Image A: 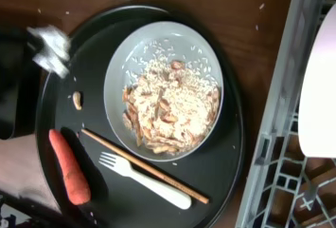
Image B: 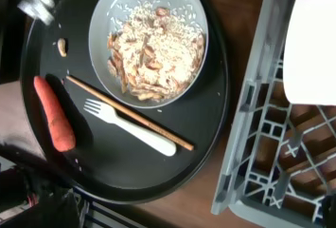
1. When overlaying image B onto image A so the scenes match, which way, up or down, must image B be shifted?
down
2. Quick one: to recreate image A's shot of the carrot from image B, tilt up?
yes
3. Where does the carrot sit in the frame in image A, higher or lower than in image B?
lower
